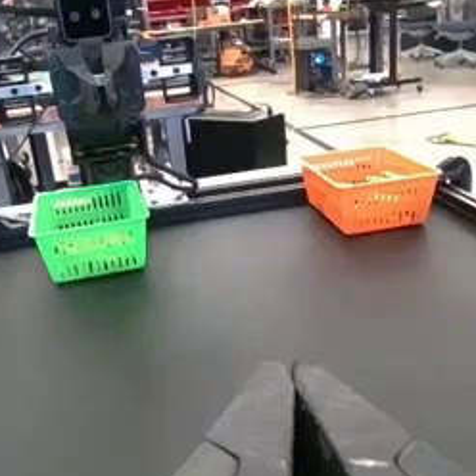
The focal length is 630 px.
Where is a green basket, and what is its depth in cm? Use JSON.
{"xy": [93, 231], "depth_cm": 58.0}
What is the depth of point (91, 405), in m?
0.411
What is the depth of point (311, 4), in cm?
475.9
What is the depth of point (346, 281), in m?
0.546
